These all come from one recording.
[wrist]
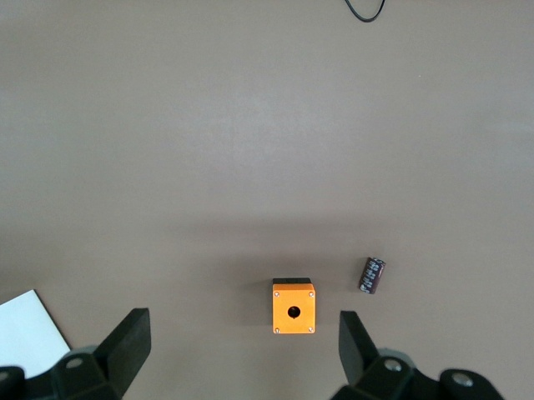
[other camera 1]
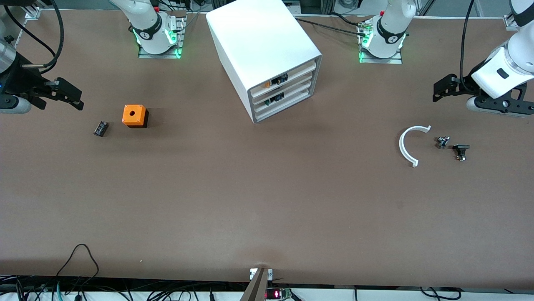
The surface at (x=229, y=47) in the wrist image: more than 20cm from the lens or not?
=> yes
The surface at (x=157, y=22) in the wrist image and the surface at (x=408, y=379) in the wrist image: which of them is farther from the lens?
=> surface at (x=157, y=22) in the wrist image
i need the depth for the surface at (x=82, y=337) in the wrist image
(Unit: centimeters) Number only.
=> 62.4
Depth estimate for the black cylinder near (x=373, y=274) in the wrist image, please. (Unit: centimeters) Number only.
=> 58.4
